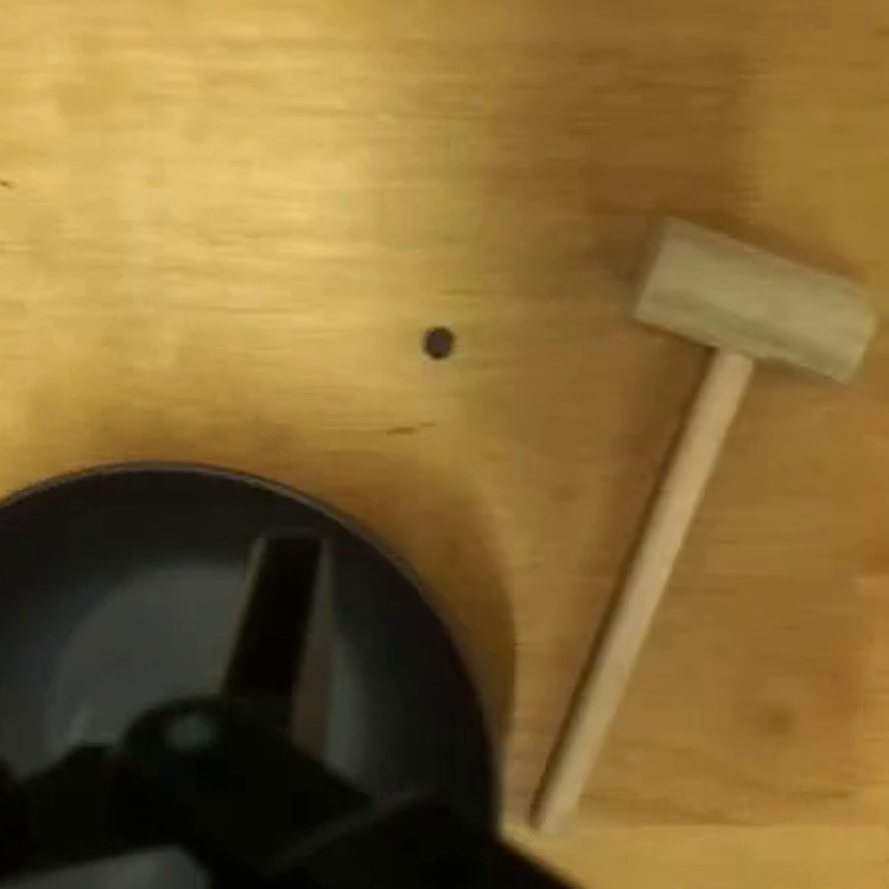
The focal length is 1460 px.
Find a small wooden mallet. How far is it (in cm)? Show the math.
Pixel: (772, 310)
Edges: (541, 828), (777, 256)
Size in the image = sqrt((777 - 541)^2 + (828 - 256)^2) = 619 px
Real size ≈ 17.8 cm
Distance = focal length * real size / size in the image = 1460 * 17.8 / 619 = 42.0 cm
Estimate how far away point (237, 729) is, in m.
0.115
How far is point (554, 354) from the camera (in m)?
0.417
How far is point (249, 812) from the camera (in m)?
0.105
